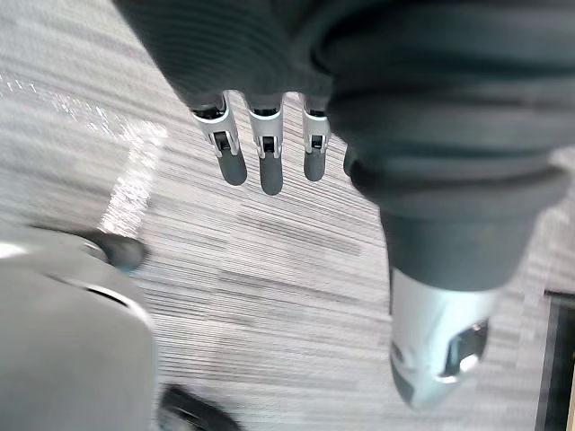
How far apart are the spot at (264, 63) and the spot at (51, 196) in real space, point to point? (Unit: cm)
51.1 cm
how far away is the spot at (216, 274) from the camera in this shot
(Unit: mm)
505 mm
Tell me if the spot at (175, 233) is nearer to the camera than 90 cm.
Yep
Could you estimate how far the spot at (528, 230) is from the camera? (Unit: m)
0.042 m
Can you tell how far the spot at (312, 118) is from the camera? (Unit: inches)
5.2 in
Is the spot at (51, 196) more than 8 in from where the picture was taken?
Yep
